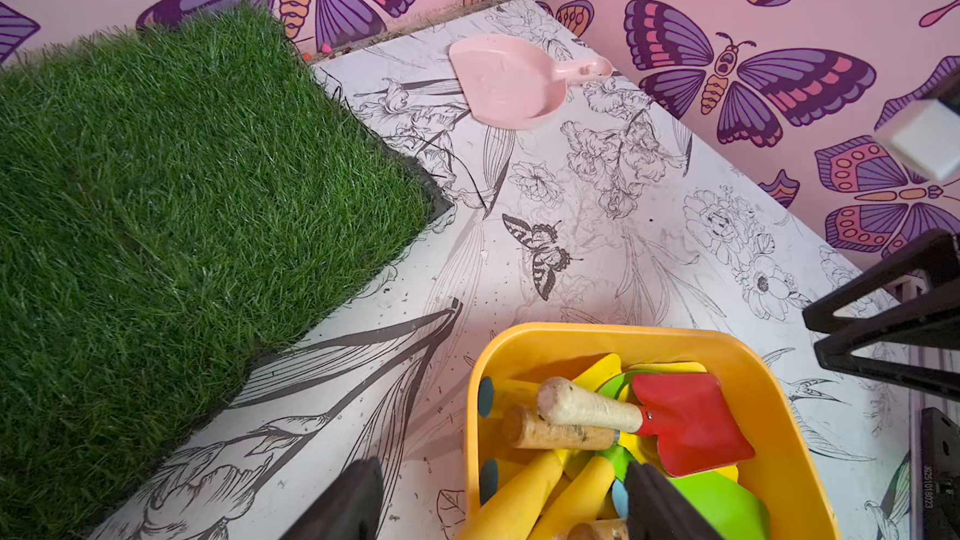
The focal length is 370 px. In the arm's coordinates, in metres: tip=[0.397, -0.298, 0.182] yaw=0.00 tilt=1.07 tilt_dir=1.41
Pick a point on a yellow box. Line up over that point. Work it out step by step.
Yellow box: at (535, 352)
Spot straight below the gripper: (431, 510)
Gap right in the image ≈ 0.047 m
Gap up in the image ≈ 0.076 m
Image right, in the arm's axes = (cos(yaw), sin(yaw)) = (cos(0.00), sin(0.00)) = (1.000, 0.000)
Image up, in the arm's axes = (-sin(yaw), cos(yaw)) = (0.000, 1.000)
Move = gap right × image right + gap up × image up = 0.047 × (1.000, 0.000) + 0.076 × (0.000, 1.000) = (0.047, 0.076) m
New position = tip + move = (0.397, -0.298) + (0.047, 0.076) = (0.444, -0.222) m
Distance to move = √(0.047² + 0.076²) = 0.089 m
Already lined up (within 0.02 m)? 0.089 ≥ 0.02, so no
